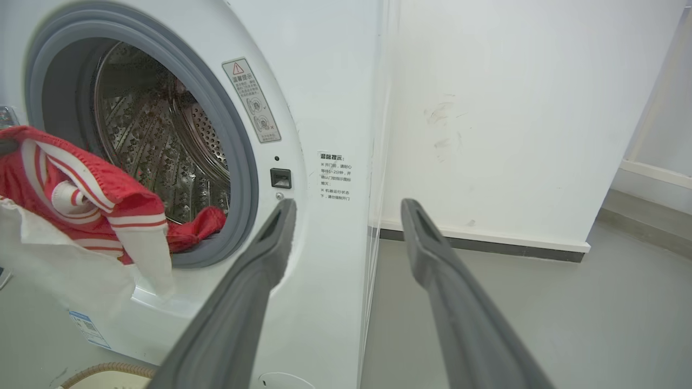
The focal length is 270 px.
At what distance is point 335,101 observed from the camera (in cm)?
22.7

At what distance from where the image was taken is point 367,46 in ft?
0.671

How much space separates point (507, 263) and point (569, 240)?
8.37 inches

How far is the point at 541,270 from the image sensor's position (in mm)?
842

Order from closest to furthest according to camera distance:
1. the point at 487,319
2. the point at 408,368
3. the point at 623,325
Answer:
the point at 487,319 → the point at 408,368 → the point at 623,325

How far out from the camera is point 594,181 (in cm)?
76.2

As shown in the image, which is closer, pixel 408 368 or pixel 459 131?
pixel 408 368

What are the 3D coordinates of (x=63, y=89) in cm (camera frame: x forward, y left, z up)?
(34.8, 38.4, 13.8)

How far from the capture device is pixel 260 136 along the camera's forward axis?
0.278 metres

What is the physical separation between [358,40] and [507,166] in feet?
2.501

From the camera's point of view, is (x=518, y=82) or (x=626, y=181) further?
(x=626, y=181)

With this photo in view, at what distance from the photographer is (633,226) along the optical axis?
1010 millimetres

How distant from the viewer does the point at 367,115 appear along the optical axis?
0.227 metres

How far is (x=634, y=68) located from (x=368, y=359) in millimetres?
964

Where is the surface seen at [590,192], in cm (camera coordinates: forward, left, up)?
(77.7, -74.1, -0.4)

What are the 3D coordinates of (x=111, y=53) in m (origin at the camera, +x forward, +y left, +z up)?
(0.366, 0.330, 0.195)

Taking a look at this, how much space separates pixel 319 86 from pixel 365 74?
40 millimetres

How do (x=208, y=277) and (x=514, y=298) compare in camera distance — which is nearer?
(x=208, y=277)

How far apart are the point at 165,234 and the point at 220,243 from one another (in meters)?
0.088

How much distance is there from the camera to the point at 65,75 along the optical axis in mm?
335

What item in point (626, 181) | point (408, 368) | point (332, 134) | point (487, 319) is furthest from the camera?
point (626, 181)

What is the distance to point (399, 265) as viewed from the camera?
882mm

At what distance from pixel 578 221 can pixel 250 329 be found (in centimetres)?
107.1
